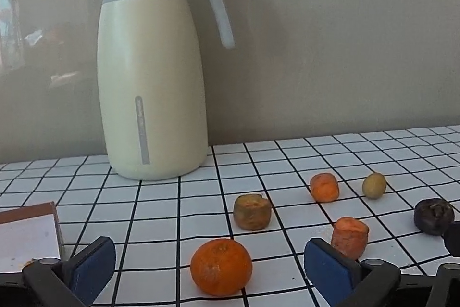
Operator: If the image were spun a whole turn in its own plane, would the small yellow-green fruit located at column 374, row 185 lie to the left or right of the orange mandarin located at column 221, row 267?
Robot: right
Operator: Does the orange mandarin located at column 221, row 267 fail to be nearer the lens than the cream thermos jug?
Robot: no
Operator: If a divider were set up midway between the cream thermos jug and the small yellow-green fruit located at column 374, row 185, which compartment would the cream thermos jug end up in, from the camera's view: left or right?
Robot: left
Operator: Imagine a barrier running down the left edge of the frame. Which would be nearer to it sideways, the orange mandarin located at column 221, row 267 or the cream thermos jug?
Robot: the cream thermos jug
Operator: Suppose you skip the small yellow-green fruit located at column 374, row 185 except when it is farther from the camera than the orange mandarin located at column 221, row 267. Do you skip the small yellow-green fruit located at column 374, row 185?
Robot: no
Operator: If you slide a card upward over the picture from the bottom, which of the small yellow-green fruit located at column 374, row 185 or the cream thermos jug disappears later?
Robot: the cream thermos jug
